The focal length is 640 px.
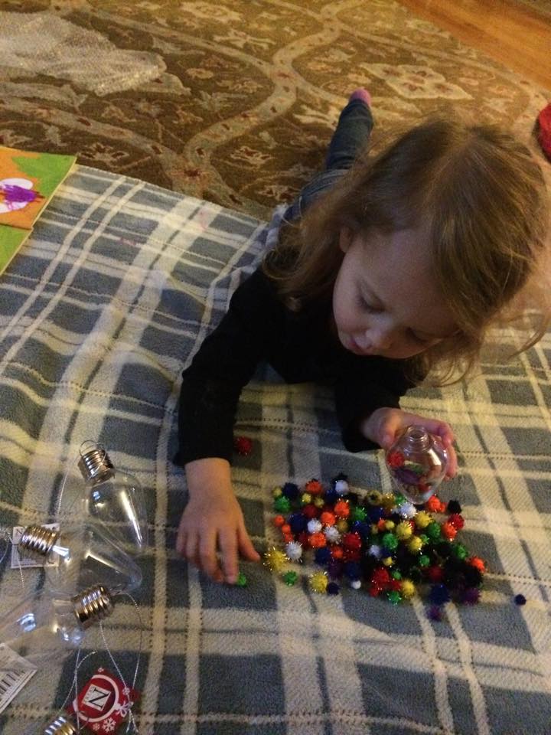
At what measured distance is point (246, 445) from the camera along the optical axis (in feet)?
2.58

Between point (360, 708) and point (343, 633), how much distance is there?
0.24 ft

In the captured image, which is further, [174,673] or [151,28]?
[151,28]

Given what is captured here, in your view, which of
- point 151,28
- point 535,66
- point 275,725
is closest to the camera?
point 275,725

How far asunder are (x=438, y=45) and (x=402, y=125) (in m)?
1.70

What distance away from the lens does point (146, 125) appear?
1.43 meters

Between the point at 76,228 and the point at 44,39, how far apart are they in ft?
3.03

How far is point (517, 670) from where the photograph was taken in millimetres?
631

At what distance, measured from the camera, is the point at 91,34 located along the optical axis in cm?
173

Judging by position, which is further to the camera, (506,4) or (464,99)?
(506,4)

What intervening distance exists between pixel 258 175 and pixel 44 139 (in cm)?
44

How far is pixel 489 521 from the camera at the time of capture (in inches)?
30.4

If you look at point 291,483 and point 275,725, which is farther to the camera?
point 291,483

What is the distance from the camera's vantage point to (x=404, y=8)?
2475 millimetres

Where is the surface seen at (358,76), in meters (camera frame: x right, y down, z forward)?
(0.24, -0.84, 1.87)

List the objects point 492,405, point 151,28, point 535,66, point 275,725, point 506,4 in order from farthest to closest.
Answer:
point 506,4, point 535,66, point 151,28, point 492,405, point 275,725

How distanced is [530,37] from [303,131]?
155cm

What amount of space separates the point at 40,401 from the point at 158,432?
0.47 feet

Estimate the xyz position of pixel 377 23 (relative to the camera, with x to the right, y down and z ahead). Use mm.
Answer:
(360, -1212, 2271)

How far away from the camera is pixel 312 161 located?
1.44 m

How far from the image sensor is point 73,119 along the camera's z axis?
1.38 meters

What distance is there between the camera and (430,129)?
0.67m

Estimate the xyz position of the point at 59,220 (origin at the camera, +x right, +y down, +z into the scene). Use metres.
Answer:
(-0.35, -0.24, 1.05)
